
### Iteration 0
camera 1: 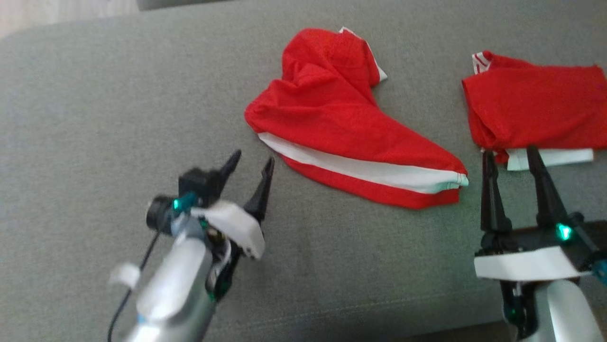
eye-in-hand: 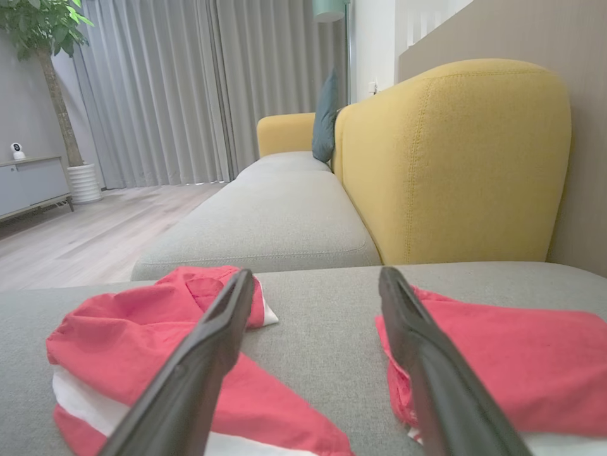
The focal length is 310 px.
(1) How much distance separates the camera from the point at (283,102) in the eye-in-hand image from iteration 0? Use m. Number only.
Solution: 3.62

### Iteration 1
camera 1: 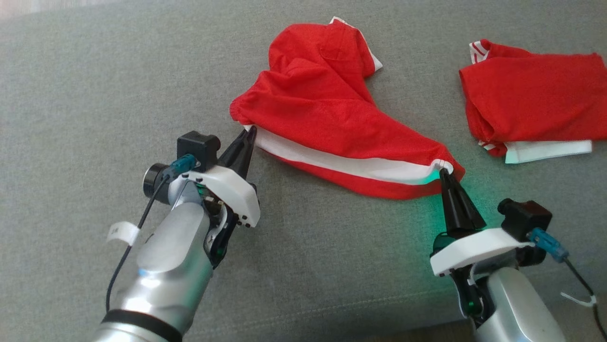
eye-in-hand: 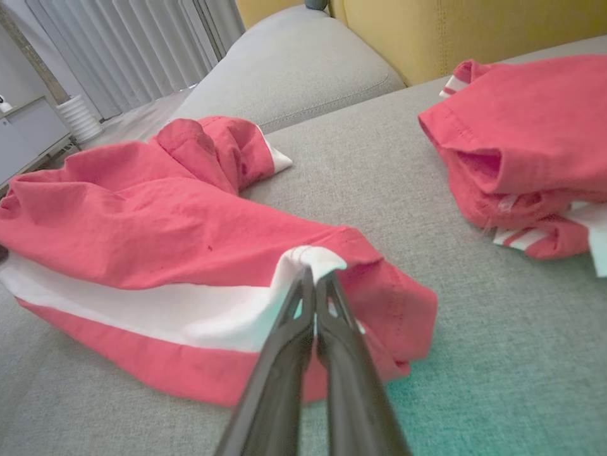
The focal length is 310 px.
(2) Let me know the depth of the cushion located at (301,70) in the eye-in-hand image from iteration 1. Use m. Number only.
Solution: 0.67
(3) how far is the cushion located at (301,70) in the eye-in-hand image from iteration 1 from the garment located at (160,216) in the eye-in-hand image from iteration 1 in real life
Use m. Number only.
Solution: 0.59
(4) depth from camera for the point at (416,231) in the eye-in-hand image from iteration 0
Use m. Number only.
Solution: 0.59
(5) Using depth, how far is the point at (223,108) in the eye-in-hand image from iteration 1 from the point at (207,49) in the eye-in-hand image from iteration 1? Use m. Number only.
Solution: 3.22
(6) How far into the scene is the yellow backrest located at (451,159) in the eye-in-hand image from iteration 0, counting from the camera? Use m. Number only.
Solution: 0.53
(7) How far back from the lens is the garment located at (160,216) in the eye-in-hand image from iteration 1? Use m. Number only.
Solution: 0.17
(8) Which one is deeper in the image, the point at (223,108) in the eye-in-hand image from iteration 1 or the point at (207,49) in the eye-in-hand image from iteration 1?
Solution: point at (207,49) in the eye-in-hand image from iteration 1
